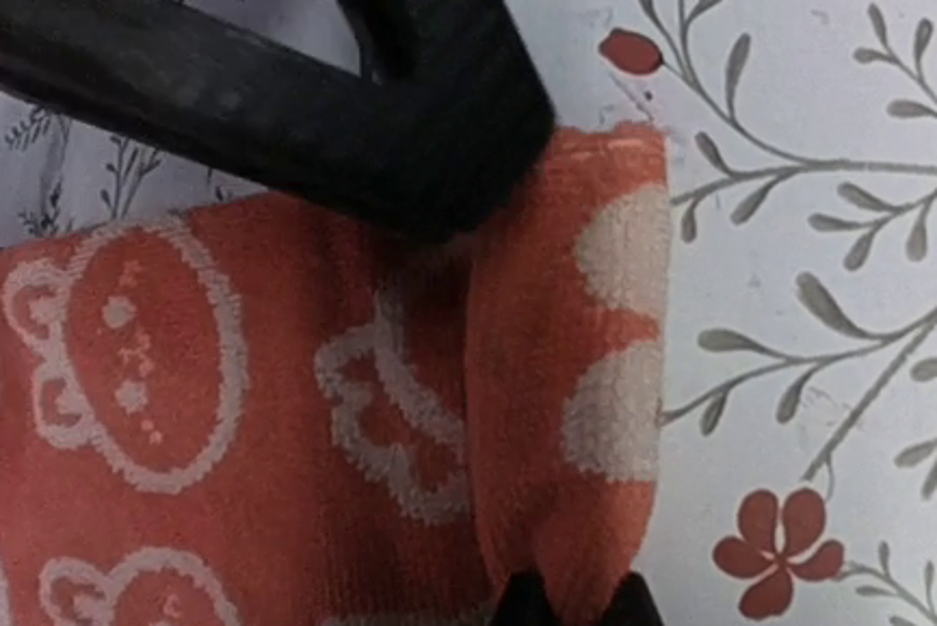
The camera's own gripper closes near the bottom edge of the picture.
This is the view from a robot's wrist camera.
The straight-line distance between the gripper tips and the orange towel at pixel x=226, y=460 is 6 centimeters.
